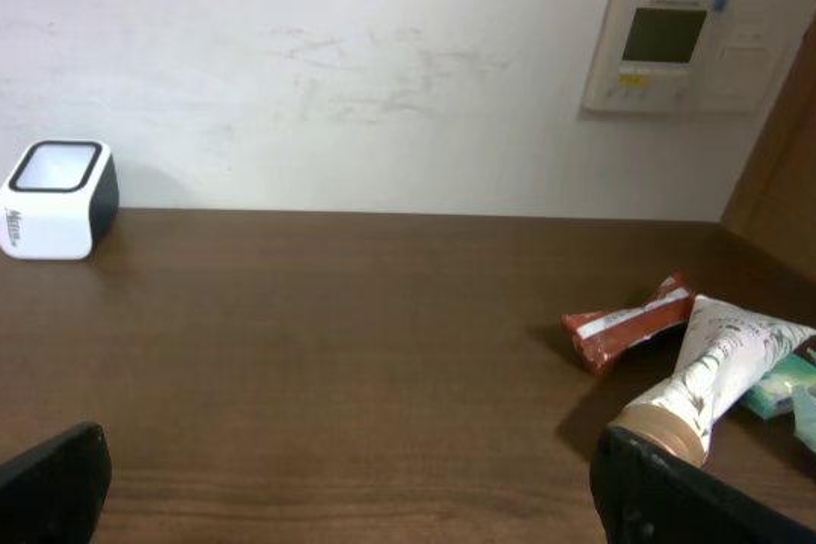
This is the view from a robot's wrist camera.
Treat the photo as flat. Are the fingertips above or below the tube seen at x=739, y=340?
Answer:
Below.
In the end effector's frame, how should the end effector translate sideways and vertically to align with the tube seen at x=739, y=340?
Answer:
0.26 meters right; 0.11 meters down.
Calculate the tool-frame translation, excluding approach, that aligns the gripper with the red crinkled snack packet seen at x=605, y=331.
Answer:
0.20 meters right; 0.13 meters down.
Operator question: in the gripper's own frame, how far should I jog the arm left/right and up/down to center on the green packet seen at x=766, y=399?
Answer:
0.28 meters right; 0.15 meters down.
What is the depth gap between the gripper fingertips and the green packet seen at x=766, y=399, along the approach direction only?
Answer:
0.20 meters.
